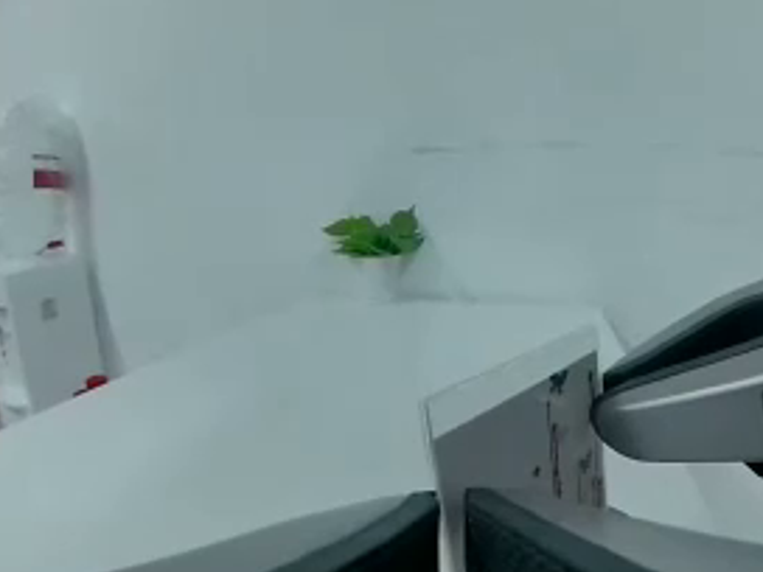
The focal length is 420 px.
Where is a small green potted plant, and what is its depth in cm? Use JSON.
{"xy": [374, 245], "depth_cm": 79.2}
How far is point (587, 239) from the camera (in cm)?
78.1
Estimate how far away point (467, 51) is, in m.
0.754
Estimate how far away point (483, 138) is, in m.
0.783
